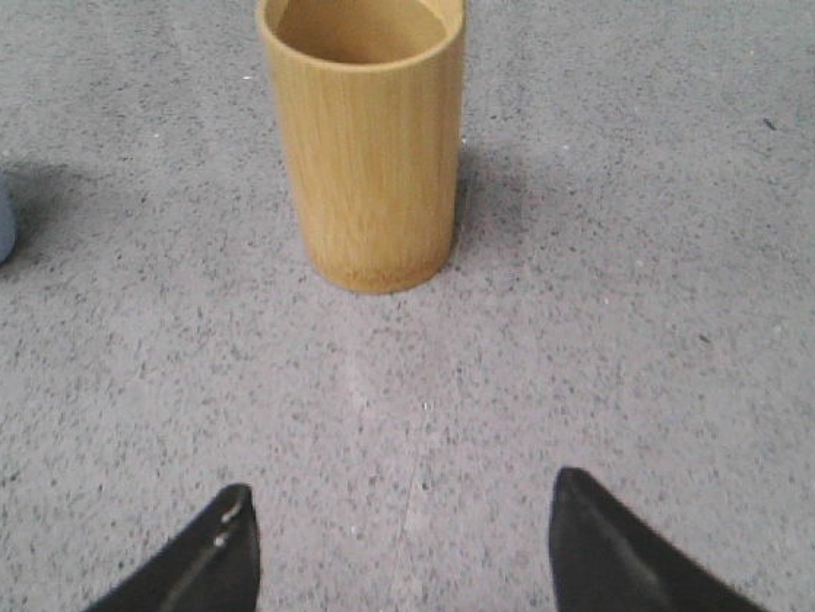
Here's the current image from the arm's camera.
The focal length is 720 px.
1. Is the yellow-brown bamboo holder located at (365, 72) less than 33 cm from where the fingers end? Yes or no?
Yes
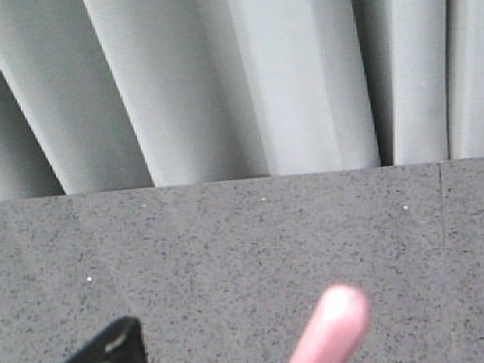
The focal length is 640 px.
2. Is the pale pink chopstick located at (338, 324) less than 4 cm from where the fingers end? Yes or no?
Yes
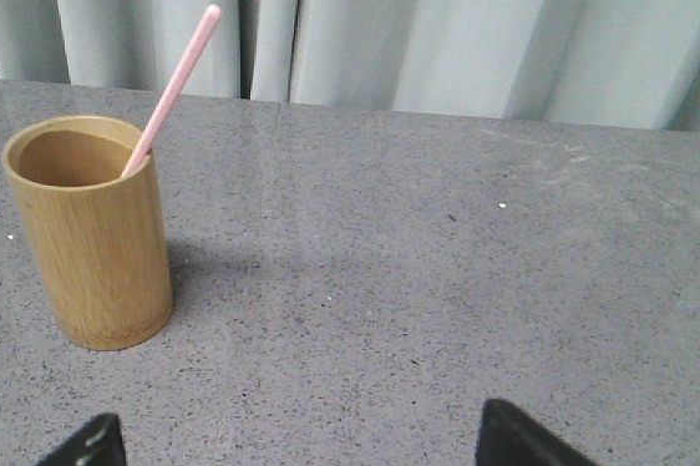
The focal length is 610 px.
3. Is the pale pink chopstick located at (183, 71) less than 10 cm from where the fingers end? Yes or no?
No
